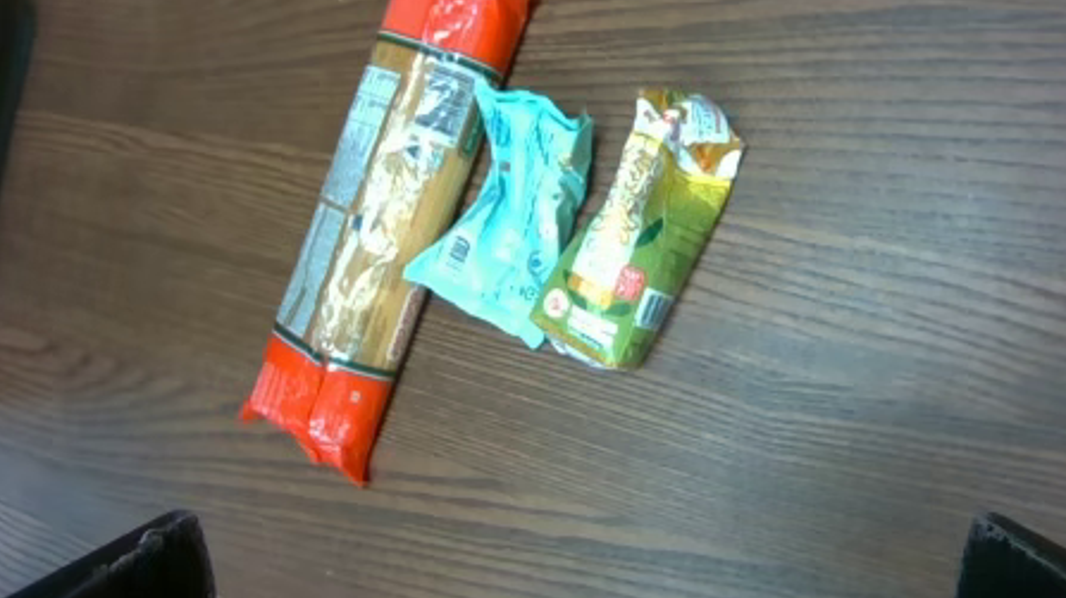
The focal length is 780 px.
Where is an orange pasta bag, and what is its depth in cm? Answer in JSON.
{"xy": [456, 15], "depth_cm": 42.7}
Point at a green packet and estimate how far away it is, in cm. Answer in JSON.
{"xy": [626, 263], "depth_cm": 36.6}
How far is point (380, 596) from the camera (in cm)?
44.2
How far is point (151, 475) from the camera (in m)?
0.507
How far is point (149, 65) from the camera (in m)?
0.549
